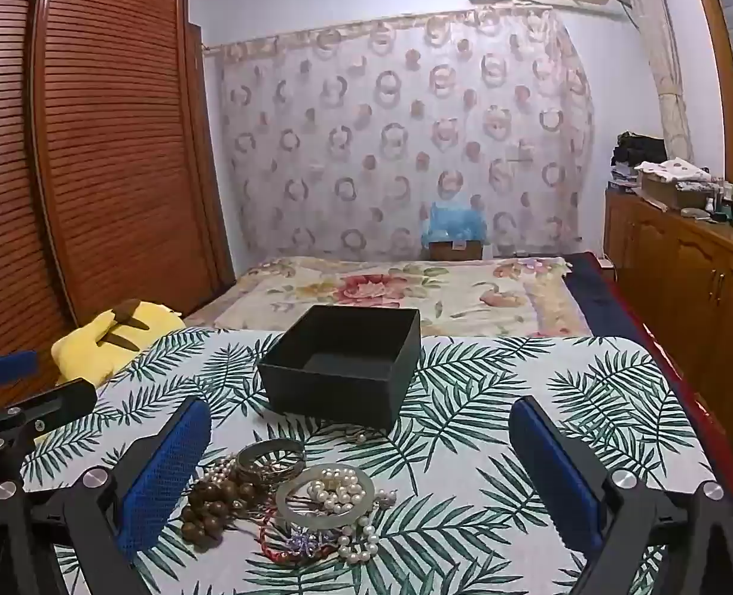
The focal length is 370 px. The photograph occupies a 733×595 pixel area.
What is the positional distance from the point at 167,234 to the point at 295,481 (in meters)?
1.200

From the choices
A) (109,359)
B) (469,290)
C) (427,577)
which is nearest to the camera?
(427,577)

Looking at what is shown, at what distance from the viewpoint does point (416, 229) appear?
7.315 feet

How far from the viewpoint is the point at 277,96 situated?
2.026 metres

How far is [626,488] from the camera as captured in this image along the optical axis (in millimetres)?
58

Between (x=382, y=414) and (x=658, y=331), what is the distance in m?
1.703

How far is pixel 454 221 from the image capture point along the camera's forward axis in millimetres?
2104

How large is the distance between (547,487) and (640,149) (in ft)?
7.401

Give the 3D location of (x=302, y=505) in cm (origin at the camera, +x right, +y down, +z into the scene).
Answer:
(-4.8, 15.7, 24.4)

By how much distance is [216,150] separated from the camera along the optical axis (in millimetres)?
2181

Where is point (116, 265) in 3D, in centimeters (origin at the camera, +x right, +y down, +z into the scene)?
(-76.3, -9.9, 93.5)

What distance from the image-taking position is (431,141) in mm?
2011

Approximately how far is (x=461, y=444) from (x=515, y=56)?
2212 millimetres

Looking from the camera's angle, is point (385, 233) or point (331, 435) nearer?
point (331, 435)

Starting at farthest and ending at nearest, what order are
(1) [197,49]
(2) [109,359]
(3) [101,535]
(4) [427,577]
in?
(1) [197,49] → (2) [109,359] → (4) [427,577] → (3) [101,535]

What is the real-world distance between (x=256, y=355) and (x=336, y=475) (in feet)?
0.808

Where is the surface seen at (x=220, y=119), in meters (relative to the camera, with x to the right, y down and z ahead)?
(-0.974, -1.199, 2.134)

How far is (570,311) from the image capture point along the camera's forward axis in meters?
1.030

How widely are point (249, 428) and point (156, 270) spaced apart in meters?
1.026

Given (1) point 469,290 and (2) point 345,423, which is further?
(1) point 469,290

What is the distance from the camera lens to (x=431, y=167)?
2.076 metres

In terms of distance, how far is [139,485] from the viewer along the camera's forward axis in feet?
0.221

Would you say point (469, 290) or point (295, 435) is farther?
point (469, 290)
